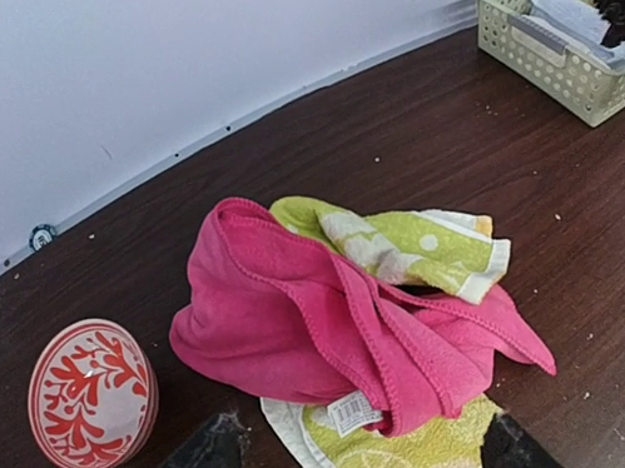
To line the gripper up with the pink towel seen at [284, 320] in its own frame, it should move 4.5 centimetres to the left and 7.0 centimetres down.
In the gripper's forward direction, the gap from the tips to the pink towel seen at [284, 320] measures 13.6 centimetres.
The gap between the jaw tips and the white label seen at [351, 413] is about 15.5 centimetres.
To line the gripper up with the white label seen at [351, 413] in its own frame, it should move 0.4 centimetres to the left and 11.6 centimetres down.
